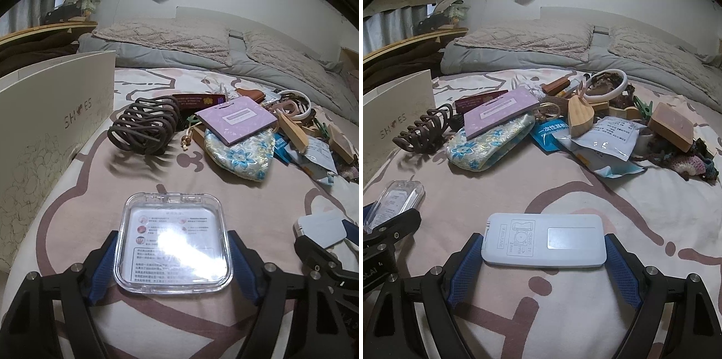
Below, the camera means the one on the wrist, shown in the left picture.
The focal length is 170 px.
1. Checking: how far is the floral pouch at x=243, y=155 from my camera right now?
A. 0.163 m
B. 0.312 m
A
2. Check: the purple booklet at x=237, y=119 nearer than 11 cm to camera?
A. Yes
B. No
B
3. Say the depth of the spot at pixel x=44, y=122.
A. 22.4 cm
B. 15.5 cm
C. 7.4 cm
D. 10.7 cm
D
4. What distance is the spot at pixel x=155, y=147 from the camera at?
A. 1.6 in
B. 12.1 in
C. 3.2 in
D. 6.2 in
D
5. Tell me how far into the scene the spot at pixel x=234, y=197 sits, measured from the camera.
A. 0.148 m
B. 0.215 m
A
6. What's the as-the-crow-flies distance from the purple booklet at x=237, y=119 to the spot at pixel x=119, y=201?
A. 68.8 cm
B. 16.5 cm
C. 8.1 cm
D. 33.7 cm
B
